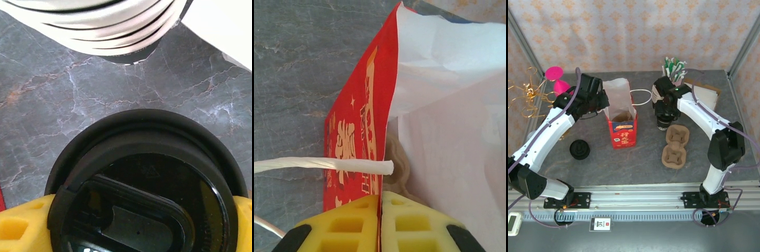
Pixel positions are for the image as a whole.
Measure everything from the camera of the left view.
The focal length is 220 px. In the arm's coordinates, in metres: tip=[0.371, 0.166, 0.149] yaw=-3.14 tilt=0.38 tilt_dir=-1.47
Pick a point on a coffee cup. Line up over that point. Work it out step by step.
Coffee cup: at (146, 184)
Where the gripper would land: (149, 209)
Gap right in the image ≈ -0.001 m
Gap up in the image ≈ 0.015 m
Image right, in the arm's axes = (cos(yaw), sin(yaw)) = (cos(-3.14), sin(-3.14)) = (-1.000, -0.002)
Image up, in the arm's axes = (-sin(yaw), cos(yaw)) = (0.002, -1.000)
Move = gap right · image right + gap up · image up = -0.001 · (-1.000, -0.002) + 0.015 · (0.002, -1.000) = (0.001, -0.015) m
Goal = tip + move = (0.371, 0.166) + (0.001, -0.015) = (0.372, 0.151) m
Length of the move = √(0.001² + (-0.015)²) = 0.015 m
Lined up to begin with (within 0.02 m)? 0.015 < 0.02, so yes
